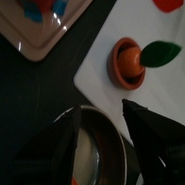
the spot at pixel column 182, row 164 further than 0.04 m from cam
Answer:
yes
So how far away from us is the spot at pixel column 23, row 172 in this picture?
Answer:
Approximately 0.071 m.
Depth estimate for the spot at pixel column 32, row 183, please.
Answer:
The depth is 0.071 m.
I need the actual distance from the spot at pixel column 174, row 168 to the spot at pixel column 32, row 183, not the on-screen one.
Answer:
It's about 0.068 m.
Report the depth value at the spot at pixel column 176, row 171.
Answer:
That's 0.070 m.
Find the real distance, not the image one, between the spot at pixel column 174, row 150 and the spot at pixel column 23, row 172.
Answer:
~0.073 m
